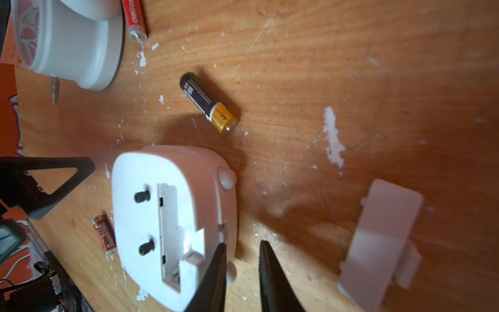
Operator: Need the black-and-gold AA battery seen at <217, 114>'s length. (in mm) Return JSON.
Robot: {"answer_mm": 50}
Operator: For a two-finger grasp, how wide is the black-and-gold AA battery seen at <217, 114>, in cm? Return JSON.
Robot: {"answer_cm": 1.2}
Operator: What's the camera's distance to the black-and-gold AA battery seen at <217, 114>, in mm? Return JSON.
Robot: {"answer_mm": 107}
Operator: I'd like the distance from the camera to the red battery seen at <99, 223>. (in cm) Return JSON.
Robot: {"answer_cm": 22.3}
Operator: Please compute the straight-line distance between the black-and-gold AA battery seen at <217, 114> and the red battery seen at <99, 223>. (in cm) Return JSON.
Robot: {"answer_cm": 23.0}
